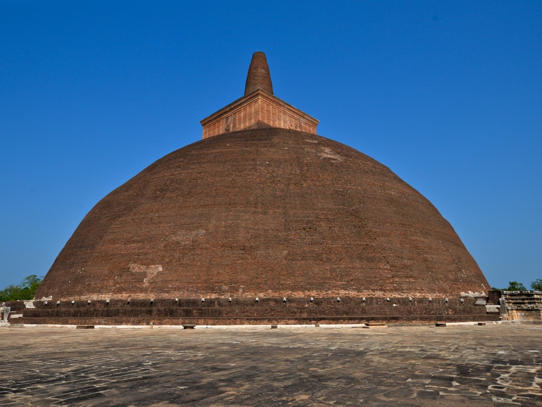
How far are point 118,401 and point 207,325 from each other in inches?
400

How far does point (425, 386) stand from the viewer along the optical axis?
3.99 metres

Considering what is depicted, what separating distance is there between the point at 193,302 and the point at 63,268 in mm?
7150

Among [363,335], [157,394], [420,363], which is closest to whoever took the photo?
[157,394]

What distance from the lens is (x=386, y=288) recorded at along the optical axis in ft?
47.2

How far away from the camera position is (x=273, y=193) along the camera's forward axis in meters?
16.1

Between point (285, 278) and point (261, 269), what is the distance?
0.89m

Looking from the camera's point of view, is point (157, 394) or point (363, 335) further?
point (363, 335)

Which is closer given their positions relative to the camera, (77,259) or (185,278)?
(185,278)

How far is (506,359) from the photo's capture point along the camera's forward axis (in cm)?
579

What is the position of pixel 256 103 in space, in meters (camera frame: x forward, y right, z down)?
(24.99, -0.88, -6.11)

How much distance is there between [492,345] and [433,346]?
1.21 m

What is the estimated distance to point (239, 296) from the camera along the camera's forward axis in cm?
1363

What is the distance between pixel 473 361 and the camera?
5529 millimetres

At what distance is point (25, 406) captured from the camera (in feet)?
10.7

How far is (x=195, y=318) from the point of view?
44.2ft

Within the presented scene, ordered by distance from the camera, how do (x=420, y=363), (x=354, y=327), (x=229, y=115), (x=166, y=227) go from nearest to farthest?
1. (x=420, y=363)
2. (x=354, y=327)
3. (x=166, y=227)
4. (x=229, y=115)

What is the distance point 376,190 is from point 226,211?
666 centimetres

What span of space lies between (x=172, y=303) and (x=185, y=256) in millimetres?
1694

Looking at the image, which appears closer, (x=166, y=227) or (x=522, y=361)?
(x=522, y=361)

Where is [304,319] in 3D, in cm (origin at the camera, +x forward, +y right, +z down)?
(1343, 111, 381)

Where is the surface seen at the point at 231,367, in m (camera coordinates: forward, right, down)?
(5.10, -0.49, 2.05)

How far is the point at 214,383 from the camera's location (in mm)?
4136
